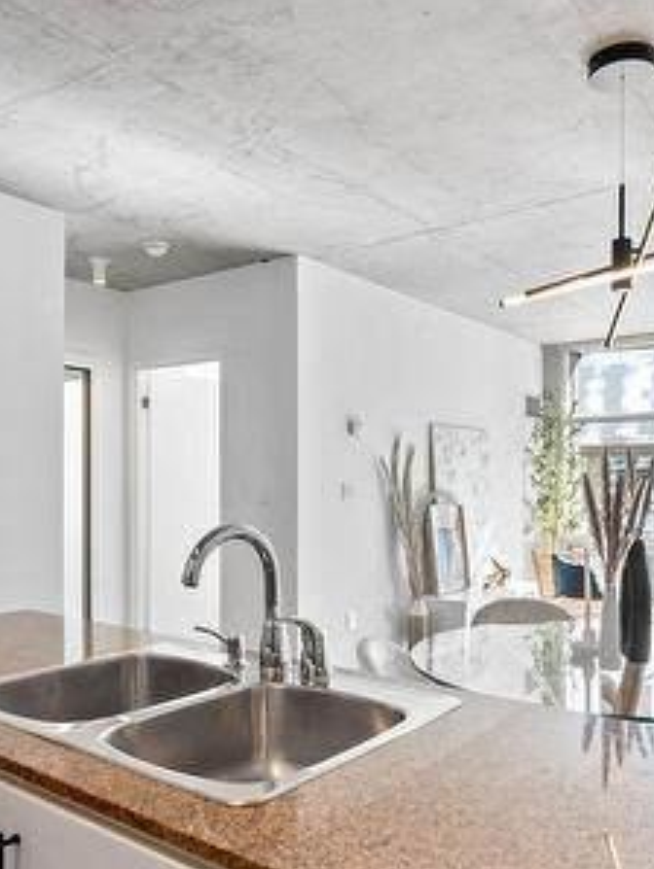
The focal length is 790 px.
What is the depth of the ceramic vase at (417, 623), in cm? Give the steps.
Edge pixels: (410, 599), (410, 649)
Real size ≈ 32.5 cm
Size in pixels = 649 - 599 = 50 px
Depth = focal length * real size / size in pixels = 790 * 32.5 / 50 = 513.5 cm
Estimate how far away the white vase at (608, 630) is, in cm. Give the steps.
Edge pixels: (608, 582), (611, 670)
Real size ≈ 27.1 cm
Size in pixels = sqrt((611 - 608)^2 + (670 - 582)^2) = 88 px
Depth = focal length * real size / size in pixels = 790 * 27.1 / 88 = 243.3 cm
